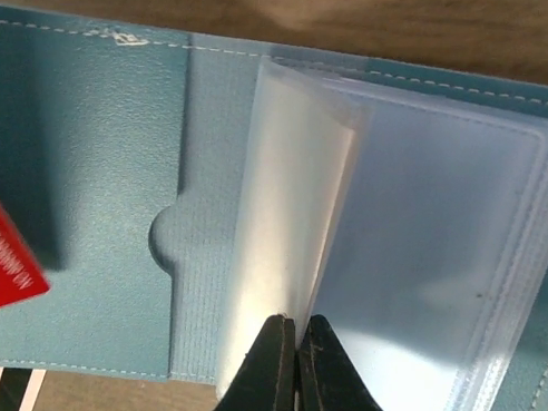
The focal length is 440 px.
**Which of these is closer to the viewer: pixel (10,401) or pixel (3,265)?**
pixel (3,265)

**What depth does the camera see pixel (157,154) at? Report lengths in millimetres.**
106 mm

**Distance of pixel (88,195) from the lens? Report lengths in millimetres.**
110 mm

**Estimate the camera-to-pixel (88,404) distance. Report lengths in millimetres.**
170 mm

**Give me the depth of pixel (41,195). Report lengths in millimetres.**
109 mm

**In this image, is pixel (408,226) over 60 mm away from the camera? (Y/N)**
Y

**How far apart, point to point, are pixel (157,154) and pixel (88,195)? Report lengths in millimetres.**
21 mm

